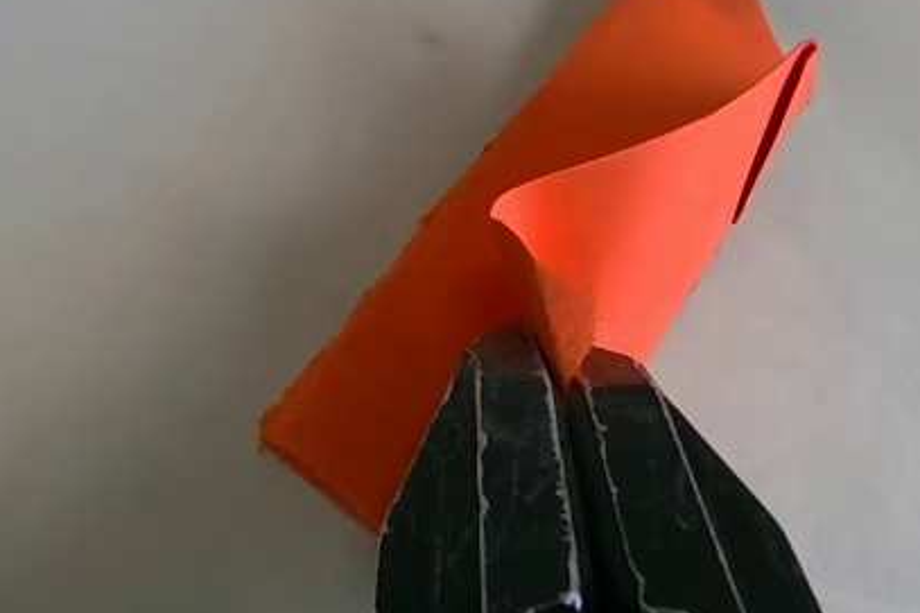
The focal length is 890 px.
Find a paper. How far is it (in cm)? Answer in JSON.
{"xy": [586, 220], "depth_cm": 11.5}
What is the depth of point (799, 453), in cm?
13.9
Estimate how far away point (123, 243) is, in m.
0.09
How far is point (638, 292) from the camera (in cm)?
12.2
